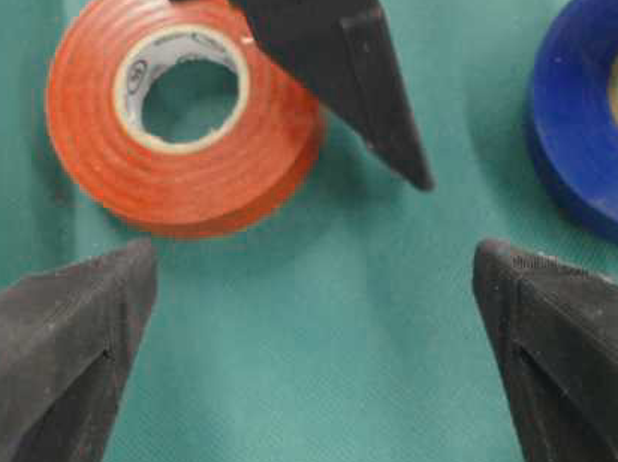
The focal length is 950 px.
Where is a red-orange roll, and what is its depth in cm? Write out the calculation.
Position in the image: (210, 186)
Opposite edges: (78, 18), (271, 211)
Size in pixels = √((271 − 78)² + (211 − 18)²) = 273 px
Actual size ≈ 7.5 cm
Depth = focal length × actual size / size in pixels = 950 × 7.5 / 273 = 26.1 cm
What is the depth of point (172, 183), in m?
0.244
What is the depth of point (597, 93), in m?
0.238
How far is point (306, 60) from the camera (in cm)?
19.9
